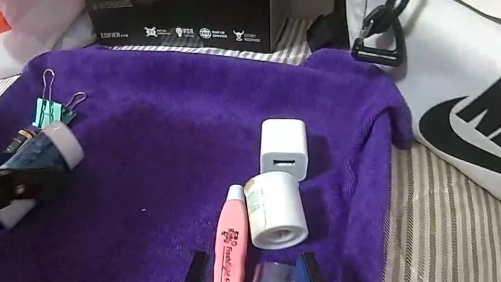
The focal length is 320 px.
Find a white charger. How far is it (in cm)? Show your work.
Position in the image: (283, 148)
Endpoints: (260, 150), (307, 150)
Apparent size = 307 - 260 = 47 px
Physical size ≈ 2.7 cm
Distance = focal length * physical size / apparent size = 320 * 2.7 / 47 = 18.4 cm
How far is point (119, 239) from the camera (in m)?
0.177
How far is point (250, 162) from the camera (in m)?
0.207
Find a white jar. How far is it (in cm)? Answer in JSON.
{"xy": [277, 211], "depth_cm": 15.3}
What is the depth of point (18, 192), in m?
0.147
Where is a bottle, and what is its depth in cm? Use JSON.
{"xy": [55, 148], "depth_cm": 17.9}
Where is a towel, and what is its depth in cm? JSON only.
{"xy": [154, 138], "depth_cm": 22.5}
